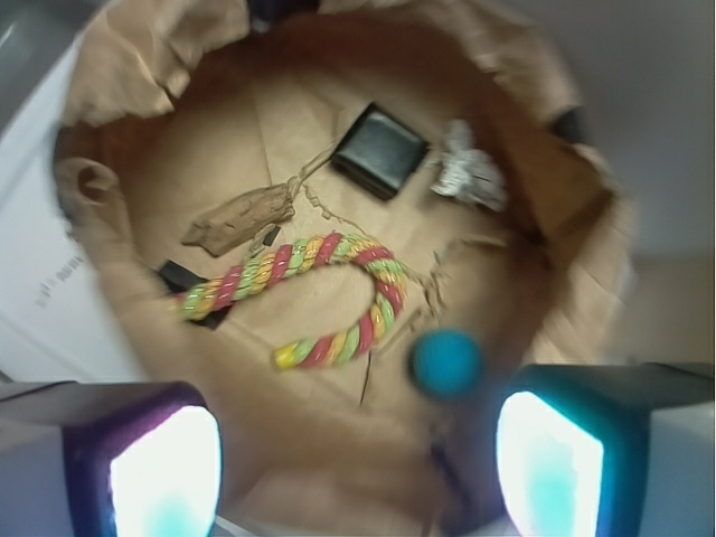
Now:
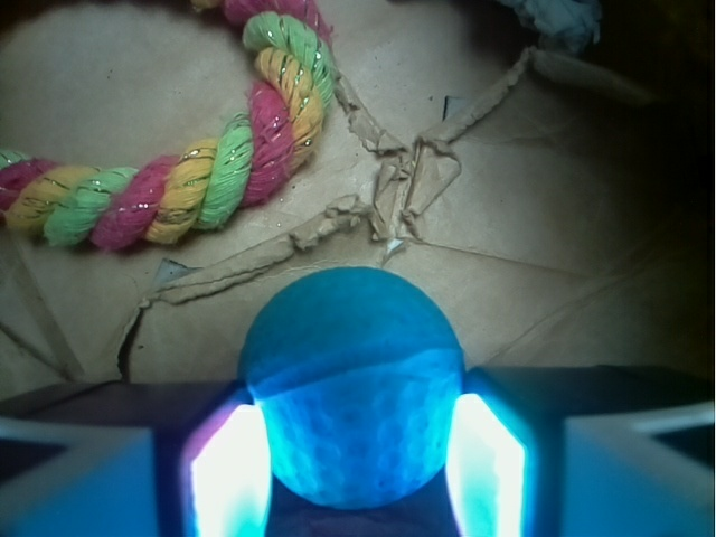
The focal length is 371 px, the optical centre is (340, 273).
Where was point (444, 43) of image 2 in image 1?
[430, 231]
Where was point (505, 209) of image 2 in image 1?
[472, 285]
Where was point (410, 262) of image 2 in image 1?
[447, 317]
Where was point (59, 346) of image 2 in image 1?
[344, 395]
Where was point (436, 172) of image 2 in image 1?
[445, 282]
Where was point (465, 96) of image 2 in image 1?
[444, 249]
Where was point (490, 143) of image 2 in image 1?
[459, 264]
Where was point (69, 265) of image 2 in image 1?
[338, 366]
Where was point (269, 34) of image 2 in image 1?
[378, 266]
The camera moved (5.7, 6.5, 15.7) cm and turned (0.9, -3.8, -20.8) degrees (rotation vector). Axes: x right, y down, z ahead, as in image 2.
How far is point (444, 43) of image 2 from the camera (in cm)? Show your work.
Match in image 1: (430, 231)
Lens distortion: too large to triangulate
Depth by eye ≈ 9.8 cm
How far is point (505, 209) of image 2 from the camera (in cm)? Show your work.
Match in image 1: (472, 285)
Lens distortion: small
Corrected for the turn = (472, 285) rotated by (-0.9, 3.8, 20.8) degrees = (486, 343)
Disparity in y = 343 - 209 = 134 px
Pixels from centre = 343 - 273 = 70 px
Depth = (focal length · move down - pixels from centre · move ahead) / disparity = (371 · 6.5 - 70 · 15.7) / 134 = (2411.5 - 1099) / 134 = 1312.5 / 134 = 9.8 cm
